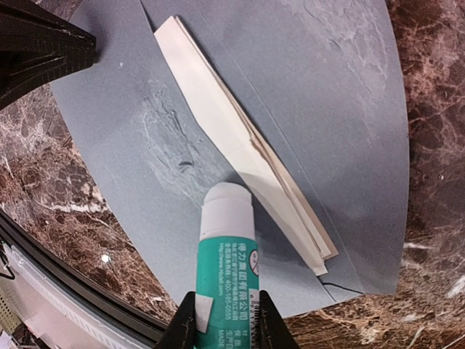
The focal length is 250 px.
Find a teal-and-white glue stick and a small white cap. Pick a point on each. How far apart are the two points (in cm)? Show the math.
Teal-and-white glue stick: at (227, 290), depth ~ 7.4 cm
Small white cap: at (227, 210), depth ~ 9.1 cm
Difference across the image ~ 2.4 cm
Depth difference = 9.1 - 7.4 = 1.7 cm
Straight-line distance = sqrt(difference across the image**2 + depth difference**2) = sqrt(2.4**2 + 1.7**2) = 2.9 cm
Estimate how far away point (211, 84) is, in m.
0.10
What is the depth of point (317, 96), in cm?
8.4
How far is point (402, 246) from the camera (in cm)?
8.8
